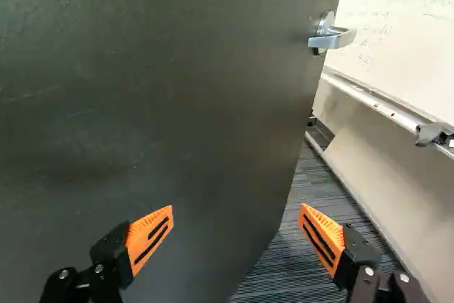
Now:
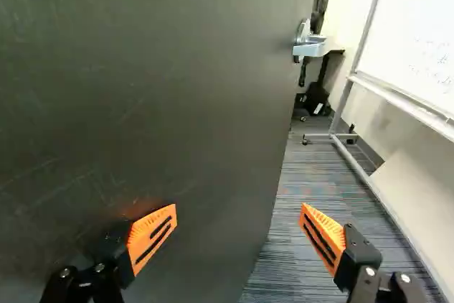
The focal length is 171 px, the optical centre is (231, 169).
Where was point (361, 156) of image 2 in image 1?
[318, 135]
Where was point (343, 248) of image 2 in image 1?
on the gripper
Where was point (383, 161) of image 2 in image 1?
[334, 136]
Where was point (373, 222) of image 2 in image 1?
[327, 187]
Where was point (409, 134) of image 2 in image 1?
[351, 111]
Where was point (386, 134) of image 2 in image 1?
[336, 114]
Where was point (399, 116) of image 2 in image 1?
[343, 97]
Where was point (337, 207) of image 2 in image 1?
[299, 178]
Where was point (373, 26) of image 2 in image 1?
hidden
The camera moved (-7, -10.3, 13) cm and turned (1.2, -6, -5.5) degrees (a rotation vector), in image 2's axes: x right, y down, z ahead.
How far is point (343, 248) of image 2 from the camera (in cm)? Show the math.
In image 1: it moves with the camera, so can't triangulate
Estimated depth ≈ 11.6 cm
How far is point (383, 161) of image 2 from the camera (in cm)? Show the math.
In image 1: (334, 136)
Lens distortion: small
Corrected for the turn = (334, 136) rotated by (-1.2, 6, 5.5) degrees = (363, 149)
Parallax in x = 363 − 383 = -20 px
Pixels from centre = 363 − 231 = 132 px
Depth = (focal length × move right − pixels from centre × move ahead) ÷ parallax = (171 × (-7) − 132 × 13) ÷ (-20) = (-1197 − 1716) ÷ (-20) = -2913 ÷ (-20) = 145.7 cm
